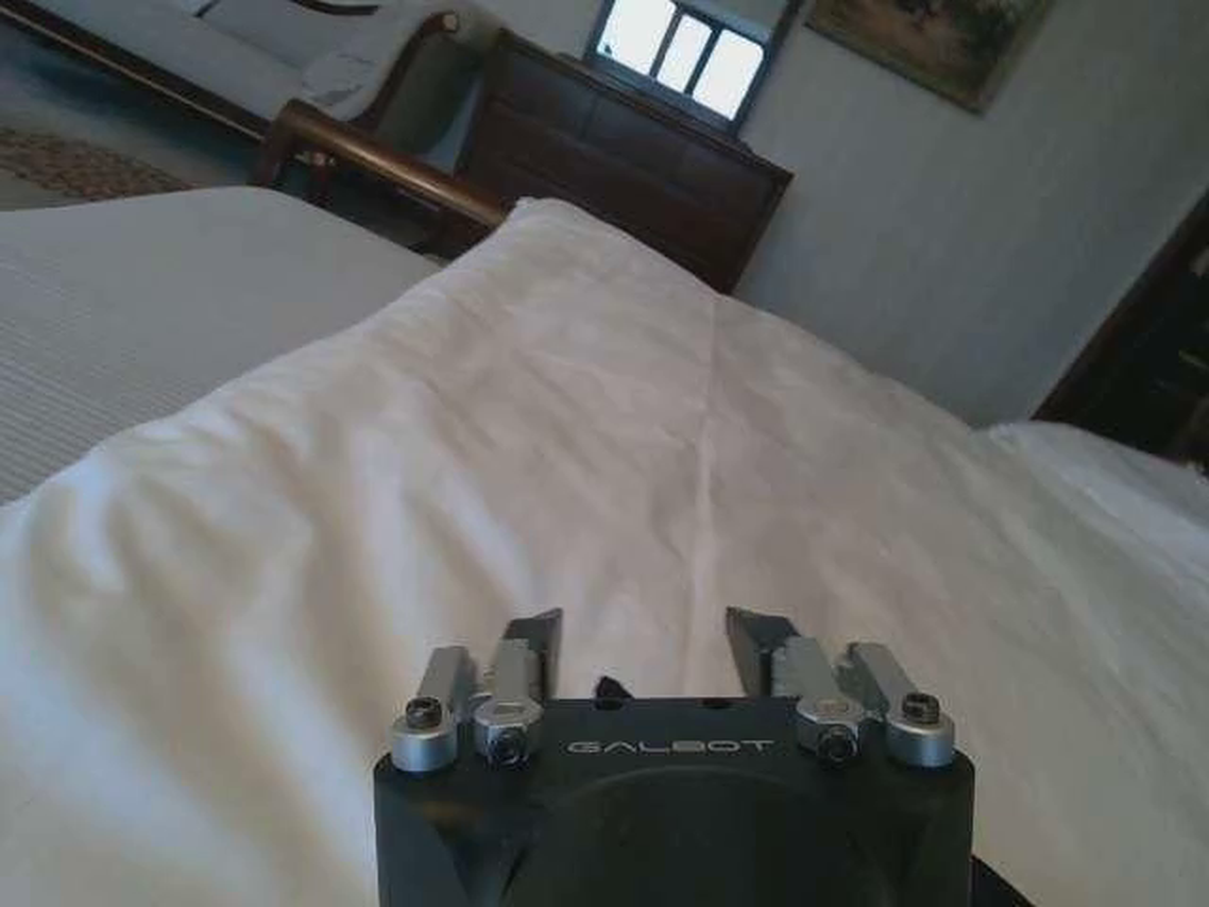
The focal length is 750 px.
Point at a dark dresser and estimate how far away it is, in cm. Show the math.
Pixel: (560, 131)
Edge pixels: (481, 100), (758, 239)
Apparent size = √((758 - 481)² + (239 - 100)²) = 310 px
Actual size ≈ 113.2 cm
Distance from the camera = focal length · actual size / apparent size = 750 · 113.2 / 310 = 273.9 cm
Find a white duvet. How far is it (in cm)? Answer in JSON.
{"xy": [569, 429], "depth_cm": 53.3}
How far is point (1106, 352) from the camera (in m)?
3.166
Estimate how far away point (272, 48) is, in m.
2.974
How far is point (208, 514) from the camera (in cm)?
31.1
